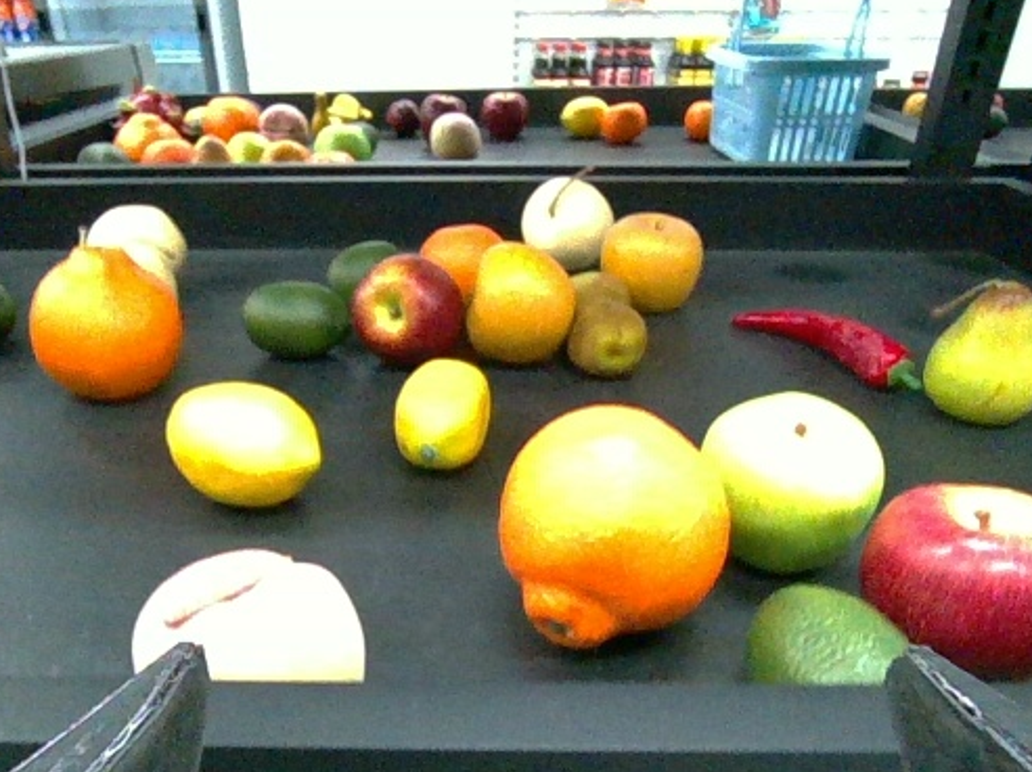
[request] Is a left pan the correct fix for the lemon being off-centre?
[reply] Yes.
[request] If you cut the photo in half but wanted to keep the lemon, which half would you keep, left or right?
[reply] Left.
